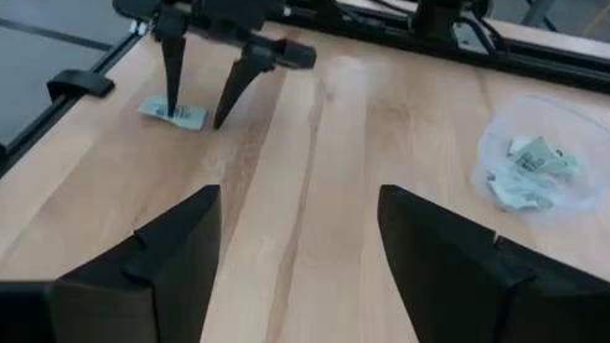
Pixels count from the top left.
Operator: Shifting the gripper to the camera's right: is that moving closer to the black frame rail near (27, 140)? Return JSON.
Robot: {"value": "no"}
Operator: To place a cup beside the sachet near (191, 118) on the side away from the black frame rail near (27, 140), should it go right or left of the sachet near (191, 118) in the image? Return JSON.
Robot: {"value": "right"}
Operator: If this photo were rotated 180 degrees, would the sachet near (191, 118) end up left of centre? Return JSON.
Robot: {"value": "no"}
